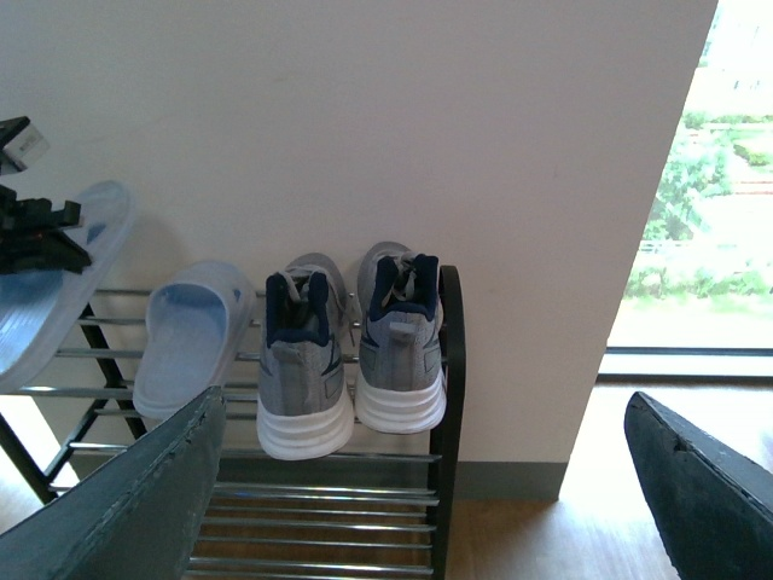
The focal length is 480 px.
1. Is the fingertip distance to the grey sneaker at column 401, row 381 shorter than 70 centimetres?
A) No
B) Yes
B
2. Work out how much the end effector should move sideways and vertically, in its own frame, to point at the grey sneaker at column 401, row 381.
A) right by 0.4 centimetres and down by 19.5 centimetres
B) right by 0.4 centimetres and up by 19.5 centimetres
A
